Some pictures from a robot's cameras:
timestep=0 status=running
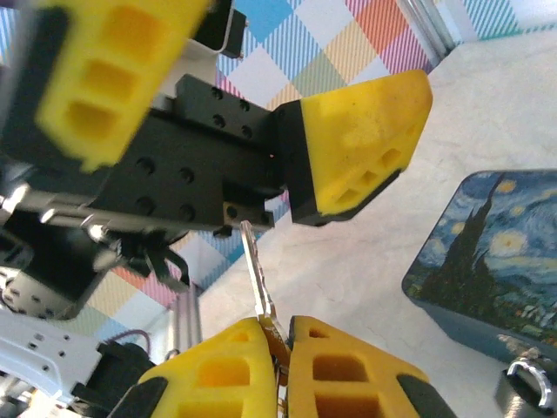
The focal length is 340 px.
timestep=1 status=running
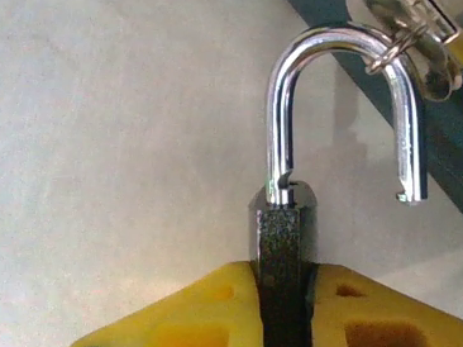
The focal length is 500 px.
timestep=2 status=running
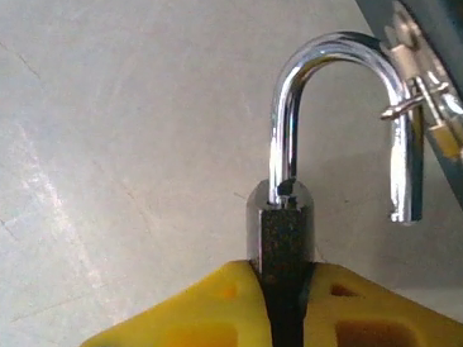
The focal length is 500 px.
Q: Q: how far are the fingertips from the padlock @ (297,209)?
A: 0.019 m.
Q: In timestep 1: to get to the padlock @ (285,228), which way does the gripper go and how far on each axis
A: 0.000 m left / 0.017 m up / 0.001 m back.
